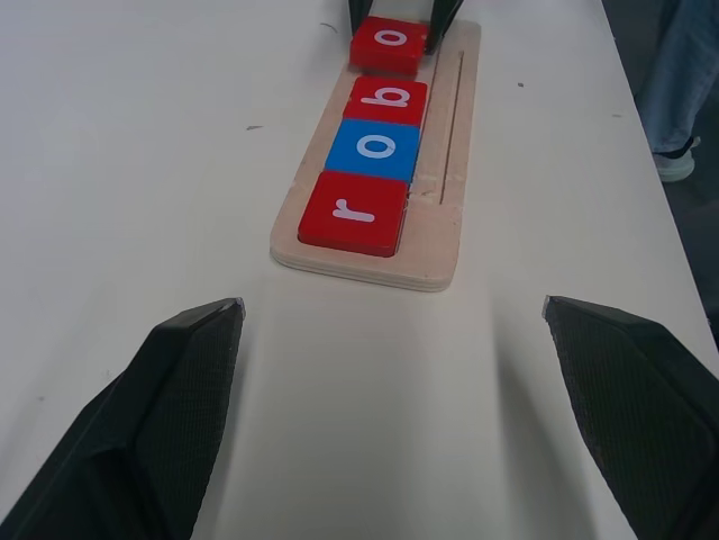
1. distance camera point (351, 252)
12 centimetres
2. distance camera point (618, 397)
7 centimetres
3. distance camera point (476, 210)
14 centimetres
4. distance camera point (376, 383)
11 centimetres
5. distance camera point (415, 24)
19 centimetres
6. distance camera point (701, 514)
6 centimetres
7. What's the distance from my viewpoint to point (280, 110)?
18 centimetres
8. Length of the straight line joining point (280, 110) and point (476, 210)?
9 centimetres
